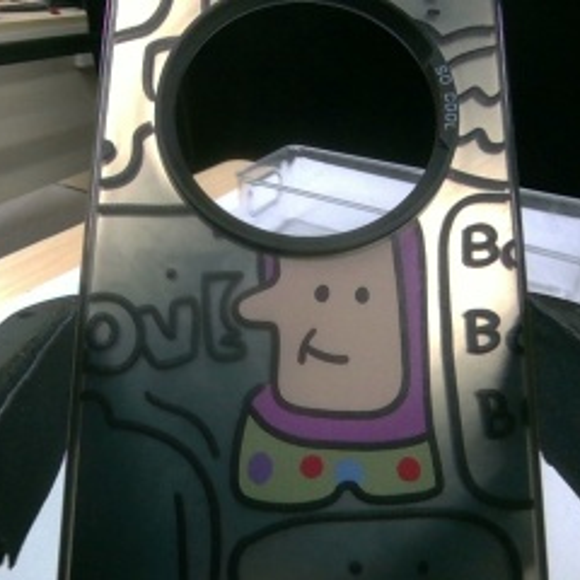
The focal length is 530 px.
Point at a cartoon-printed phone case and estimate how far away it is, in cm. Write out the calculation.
Location: (305, 438)
Edge pixels: (83, 289), (520, 289)
Span in pixels = 520 - 83 = 437 px
Real span ≈ 6.9 cm
Depth = focal length × real span / span in pixels = 530 × 6.9 / 437 = 8.4 cm
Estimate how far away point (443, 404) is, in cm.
7.9
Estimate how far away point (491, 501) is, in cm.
7.7
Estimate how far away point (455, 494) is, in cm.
7.7
